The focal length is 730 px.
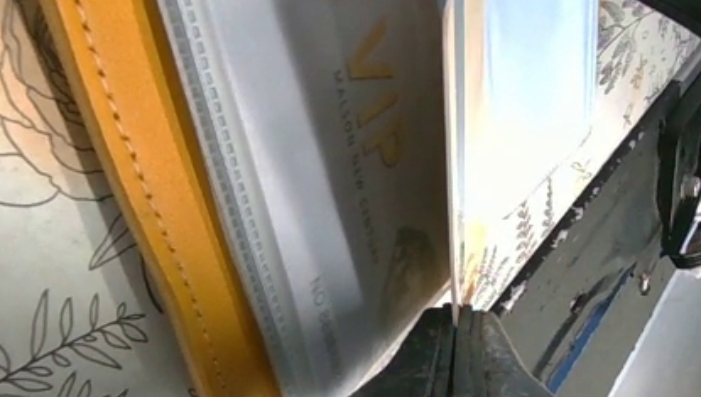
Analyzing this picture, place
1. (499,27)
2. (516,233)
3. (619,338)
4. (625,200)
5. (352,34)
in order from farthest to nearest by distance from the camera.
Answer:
1. (619,338)
2. (625,200)
3. (516,233)
4. (499,27)
5. (352,34)

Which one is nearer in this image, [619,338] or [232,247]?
[232,247]

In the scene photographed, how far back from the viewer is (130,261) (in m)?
0.110

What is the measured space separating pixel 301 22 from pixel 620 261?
236 mm

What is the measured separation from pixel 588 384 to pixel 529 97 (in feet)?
0.558

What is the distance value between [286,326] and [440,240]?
4.4 centimetres

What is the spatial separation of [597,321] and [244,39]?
23.1 cm

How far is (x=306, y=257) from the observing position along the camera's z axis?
12.5cm

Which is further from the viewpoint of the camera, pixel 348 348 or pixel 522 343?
pixel 522 343

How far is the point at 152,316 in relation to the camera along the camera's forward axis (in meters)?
0.115

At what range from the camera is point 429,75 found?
140 mm

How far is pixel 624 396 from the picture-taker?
0.361 m

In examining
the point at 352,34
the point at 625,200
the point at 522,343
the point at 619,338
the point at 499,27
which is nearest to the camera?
the point at 352,34

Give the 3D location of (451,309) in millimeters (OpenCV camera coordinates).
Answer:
(20, 22, 139)

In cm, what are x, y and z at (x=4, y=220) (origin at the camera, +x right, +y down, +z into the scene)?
(-4.1, 0.3, 9.5)

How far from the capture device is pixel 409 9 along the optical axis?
0.430 ft

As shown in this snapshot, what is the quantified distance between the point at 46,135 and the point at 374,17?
55 mm

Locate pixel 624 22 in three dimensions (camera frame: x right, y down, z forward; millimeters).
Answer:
(100, -64, 256)

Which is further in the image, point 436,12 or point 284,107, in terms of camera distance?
point 436,12

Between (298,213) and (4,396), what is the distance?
0.048m

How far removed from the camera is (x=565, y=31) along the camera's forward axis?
185mm

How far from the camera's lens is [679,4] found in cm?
21.3

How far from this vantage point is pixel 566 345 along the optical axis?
27.2 cm
